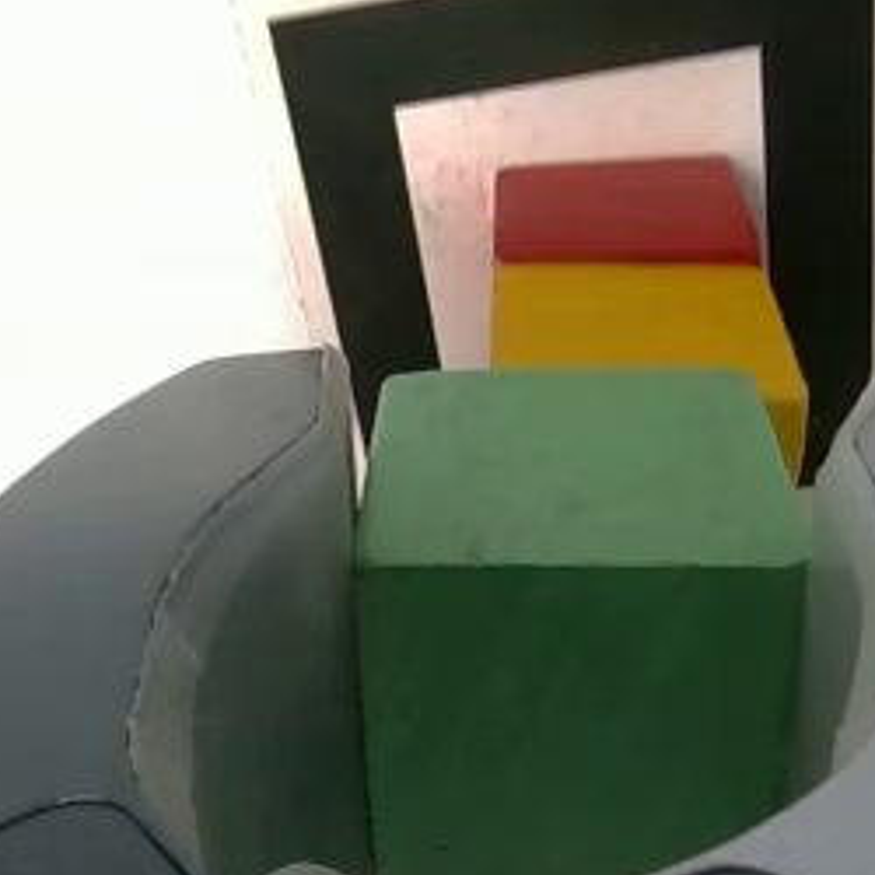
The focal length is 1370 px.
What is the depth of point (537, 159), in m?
0.236
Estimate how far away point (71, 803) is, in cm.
7.6
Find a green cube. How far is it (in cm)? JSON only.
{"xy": [554, 631], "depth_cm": 11.3}
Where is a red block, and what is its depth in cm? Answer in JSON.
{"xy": [638, 208], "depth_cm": 21.9}
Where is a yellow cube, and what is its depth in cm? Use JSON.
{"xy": [561, 313], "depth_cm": 19.6}
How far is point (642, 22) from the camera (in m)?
0.222
